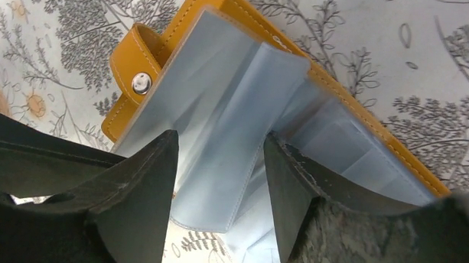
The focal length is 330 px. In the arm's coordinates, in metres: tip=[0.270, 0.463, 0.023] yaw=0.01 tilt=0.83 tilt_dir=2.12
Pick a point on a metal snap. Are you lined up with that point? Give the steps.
Metal snap: at (141, 82)
Where the gripper would land, going straight down: (220, 138)
Error right in the picture ≈ -0.028 m
Error up in the picture ≈ 0.025 m
Picture right, in the arm's axes = (cos(yaw), sin(yaw)) = (cos(0.01), sin(0.01)) = (1.000, 0.010)
Picture up, in the arm's axes = (-sin(yaw), cos(yaw)) = (-0.010, 1.000)
Move = error right × picture right + error up × picture up = -0.028 × (1.000, 0.010) + 0.025 × (-0.010, 1.000) = (-0.028, 0.025) m
Target = tip + move = (0.270, 0.463) + (-0.028, 0.025) = (0.242, 0.488) m
Distance to move = √((-0.028)² + 0.025²) = 0.038 m
Lined up (within 0.02 m)? 0.038 ≥ 0.02, so no
